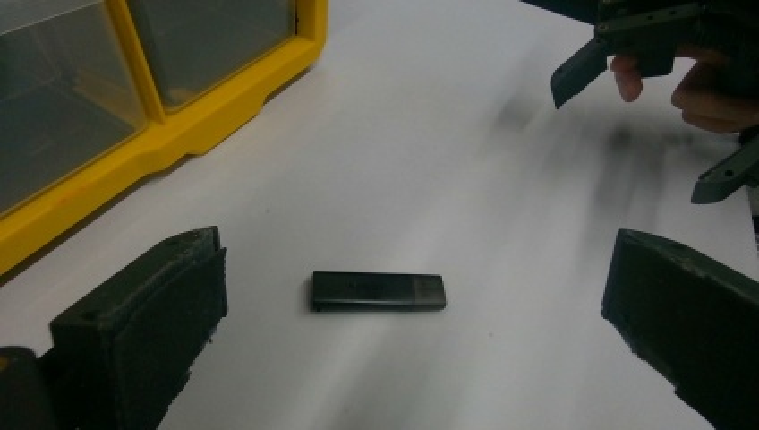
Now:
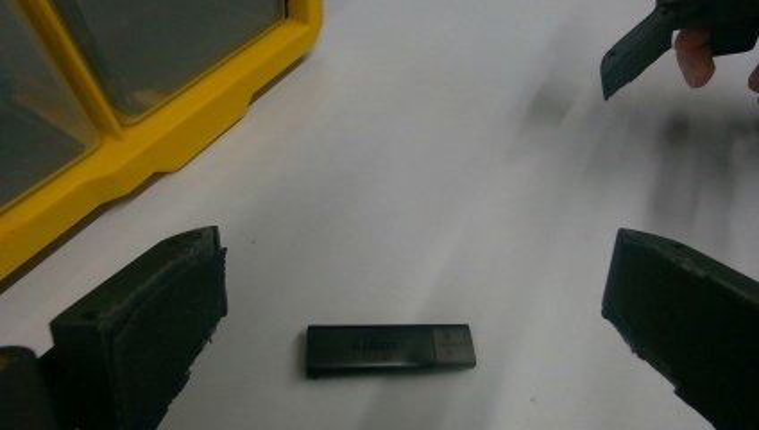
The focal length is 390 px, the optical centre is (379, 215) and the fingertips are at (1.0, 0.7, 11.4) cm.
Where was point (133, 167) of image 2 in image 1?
[172, 146]
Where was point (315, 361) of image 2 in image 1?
[320, 296]
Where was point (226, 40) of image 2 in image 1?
[247, 50]
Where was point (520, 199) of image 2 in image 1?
[488, 187]
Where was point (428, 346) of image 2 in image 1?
[409, 290]
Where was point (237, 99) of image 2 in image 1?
[254, 98]
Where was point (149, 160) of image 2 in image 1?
[183, 143]
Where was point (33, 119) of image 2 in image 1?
[90, 106]
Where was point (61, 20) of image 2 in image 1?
[134, 26]
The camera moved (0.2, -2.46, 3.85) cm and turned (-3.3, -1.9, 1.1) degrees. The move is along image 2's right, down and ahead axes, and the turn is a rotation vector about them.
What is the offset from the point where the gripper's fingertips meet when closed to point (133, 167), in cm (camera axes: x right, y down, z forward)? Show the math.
Same point in image 1: (172, 146)
Lens distortion: small
Without the rotation = (172, 146) rotated by (3.3, 1.9, -1.1) degrees = (185, 128)
Disparity in x = 185 - 133 = 52 px
Pixels from centre = 185 - 379 = -194 px
Depth = (focal length * move right - pixels from centre * move ahead) / disparity = (390 * 0.2 - (-194) * 3.85) / 52 = (78 - (-746.9)) / 52 = 824.9 / 52 = 15.9 cm
Right of the camera = (x - centre x) * depth / focal length = (133 - 379) * 15.9 / 390 = -10.0 cm
Down from the camera = (y - centre y) * depth / focal length = (167 - 215) * 15.9 / 390 = -2.0 cm
From the fingertips = (right, down, depth) - fingertips = (-10.0, -2.0, 15.9) - (1.0, 0.7, 11.4) = (-11.0, -2.7, 4.5) cm
Is that point where the fingertips would close? no
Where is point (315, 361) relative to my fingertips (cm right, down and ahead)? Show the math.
Same point in image 1: (320, 296)
Lens distortion: small
Without the rotation = (320, 296) rotated by (3.3, 1.9, -1.1) degrees = (335, 273)
Disparity in y = 273 - 361 = -88 px
Pixels from centre = 273 - 215 = 58 px
Depth = (focal length * move down - pixels from centre * move ahead) / disparity = (390 * (-2.46) - 58 * 3.85) / (-88) = (-959.4 - 223.3) / (-88) = -1182.7 / (-88) = 13.4 cm
Right of the camera = (x - centre x) * depth / focal length = (315 - 379) * 13.4 / 390 = -2.2 cm
Down from the camera = (y - centre y) * depth / focal length = (361 - 215) * 13.4 / 390 = 5.0 cm
From the fingertips = (right, down, depth) - fingertips = (-2.2, 5.0, 13.4) - (1.0, 0.7, 11.4) = (-3.2, 4.3, 2.0) cm
Is that point where the fingertips would close? no
